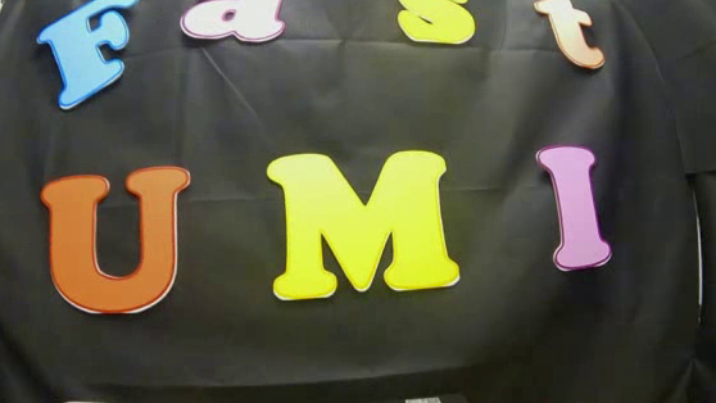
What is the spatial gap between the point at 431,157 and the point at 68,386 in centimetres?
82.8

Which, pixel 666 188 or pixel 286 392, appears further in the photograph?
pixel 666 188

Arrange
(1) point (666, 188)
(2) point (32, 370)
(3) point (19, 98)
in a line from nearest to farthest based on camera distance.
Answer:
1. (2) point (32, 370)
2. (3) point (19, 98)
3. (1) point (666, 188)

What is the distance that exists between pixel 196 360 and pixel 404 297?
1.232 feet

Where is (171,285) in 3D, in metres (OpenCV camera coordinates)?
(-0.313, 0.151, 0.622)

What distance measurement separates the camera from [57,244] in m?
0.59

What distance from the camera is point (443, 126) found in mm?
763

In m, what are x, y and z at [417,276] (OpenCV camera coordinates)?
(0.104, 0.145, 0.689)

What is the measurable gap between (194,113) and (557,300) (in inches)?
31.29

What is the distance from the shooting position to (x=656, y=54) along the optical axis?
73.1 cm

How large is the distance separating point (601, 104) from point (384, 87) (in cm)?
48.4

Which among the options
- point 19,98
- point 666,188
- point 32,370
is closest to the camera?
point 32,370

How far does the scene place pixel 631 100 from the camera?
30.05 inches

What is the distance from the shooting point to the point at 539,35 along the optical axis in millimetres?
833

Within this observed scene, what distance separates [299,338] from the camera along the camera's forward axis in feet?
2.08

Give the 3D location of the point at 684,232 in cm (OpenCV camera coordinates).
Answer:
(72.1, 4.1, 69.3)

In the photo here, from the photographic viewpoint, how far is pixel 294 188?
698 mm

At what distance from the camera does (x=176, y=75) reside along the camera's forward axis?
2.339 ft

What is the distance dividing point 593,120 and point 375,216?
54.5 centimetres

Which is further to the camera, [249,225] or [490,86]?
[490,86]

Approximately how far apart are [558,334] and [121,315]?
0.81 m

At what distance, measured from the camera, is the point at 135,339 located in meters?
0.58
